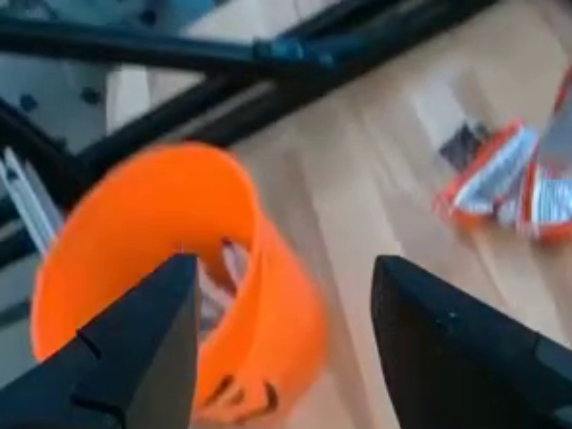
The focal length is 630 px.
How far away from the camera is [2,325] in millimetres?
1934

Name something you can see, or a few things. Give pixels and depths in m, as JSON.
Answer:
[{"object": "orange basket", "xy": [285, 314], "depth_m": 0.324}]

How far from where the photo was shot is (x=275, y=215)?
453 mm

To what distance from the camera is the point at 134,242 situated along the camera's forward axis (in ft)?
1.288

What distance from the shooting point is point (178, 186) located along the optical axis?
1.224 feet

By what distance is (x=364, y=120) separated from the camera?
1.494 feet

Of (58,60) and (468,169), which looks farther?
(58,60)

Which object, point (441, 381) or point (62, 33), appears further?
point (62, 33)

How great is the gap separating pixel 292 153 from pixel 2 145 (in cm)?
21.9

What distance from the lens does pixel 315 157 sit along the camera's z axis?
460 mm

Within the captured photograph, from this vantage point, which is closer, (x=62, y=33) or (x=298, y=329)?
(x=298, y=329)

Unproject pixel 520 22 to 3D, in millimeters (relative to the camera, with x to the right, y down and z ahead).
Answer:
(158, -130, 430)

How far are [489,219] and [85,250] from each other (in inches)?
9.37

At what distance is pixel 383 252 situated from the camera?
1.289 ft

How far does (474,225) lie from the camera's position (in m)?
0.372

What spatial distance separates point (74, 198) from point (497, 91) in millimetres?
332

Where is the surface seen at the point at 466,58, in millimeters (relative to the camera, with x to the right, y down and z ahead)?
(124, -108, 438)
